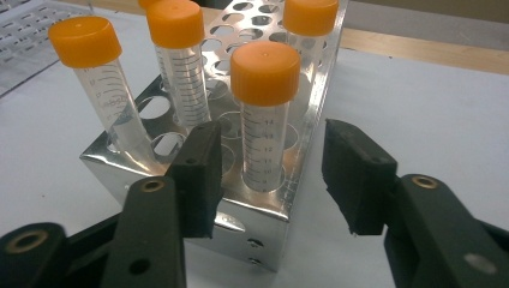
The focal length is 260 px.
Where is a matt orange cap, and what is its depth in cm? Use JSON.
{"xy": [310, 15], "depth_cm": 9.8}
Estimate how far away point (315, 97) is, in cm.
14.7
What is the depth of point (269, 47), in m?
0.080
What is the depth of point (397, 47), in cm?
35.9
